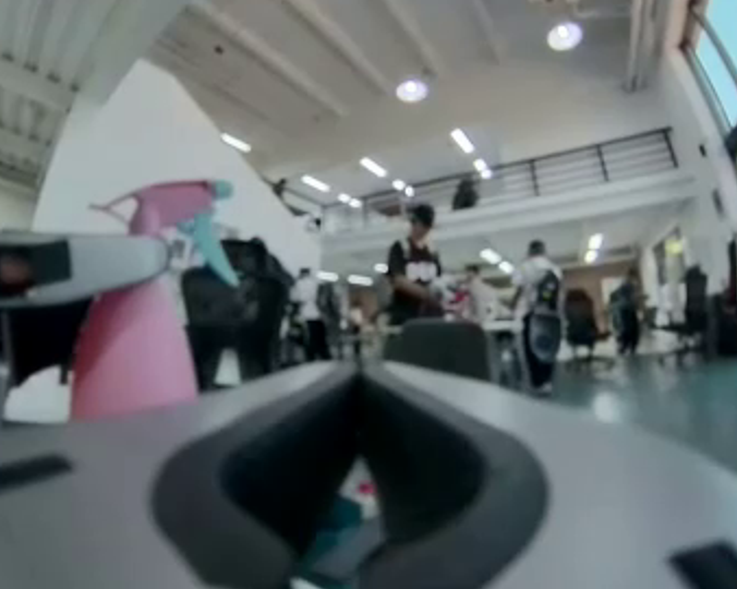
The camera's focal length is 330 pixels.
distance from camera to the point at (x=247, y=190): 4.48 meters.
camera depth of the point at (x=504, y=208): 5.68 meters.
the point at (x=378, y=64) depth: 6.06 meters.
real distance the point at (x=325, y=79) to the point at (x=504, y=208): 5.02 meters.
